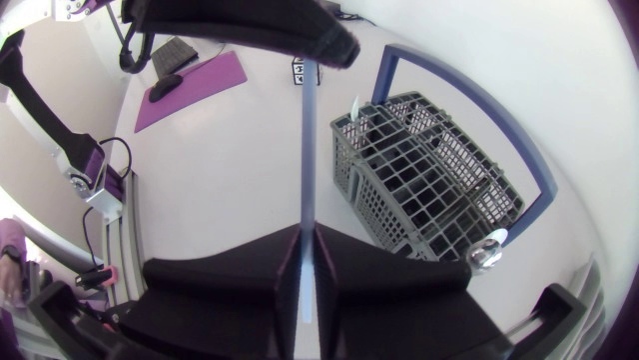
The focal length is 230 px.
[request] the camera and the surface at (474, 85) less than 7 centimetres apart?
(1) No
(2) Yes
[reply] 1
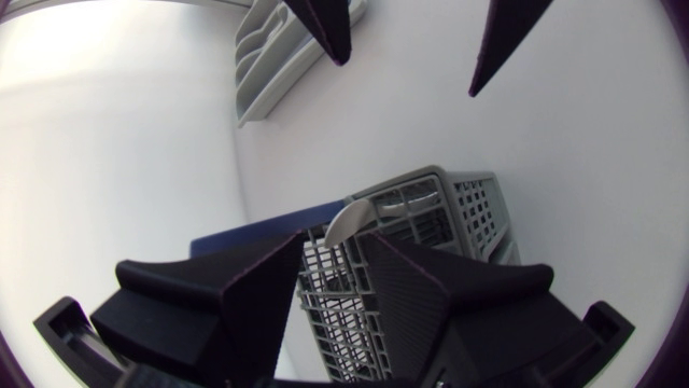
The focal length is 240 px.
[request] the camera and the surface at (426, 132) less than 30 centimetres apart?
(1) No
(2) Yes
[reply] 2
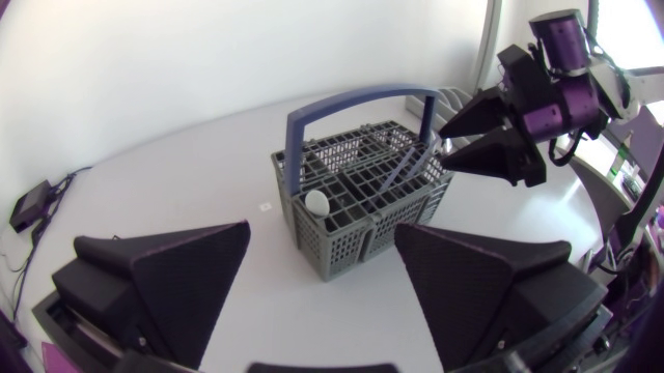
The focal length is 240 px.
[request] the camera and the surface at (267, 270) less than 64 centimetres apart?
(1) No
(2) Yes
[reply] 2
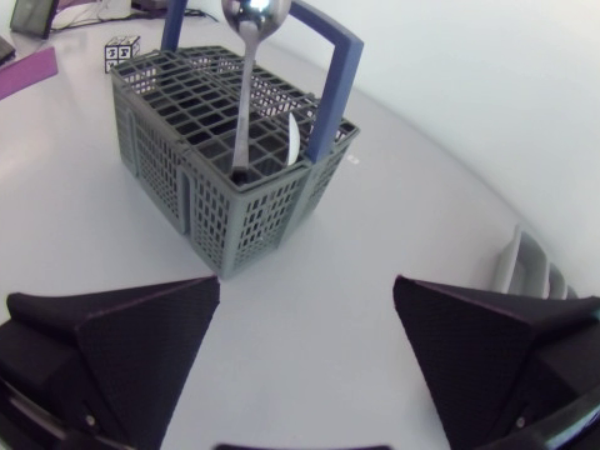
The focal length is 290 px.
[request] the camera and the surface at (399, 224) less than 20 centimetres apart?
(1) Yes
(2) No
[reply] 2
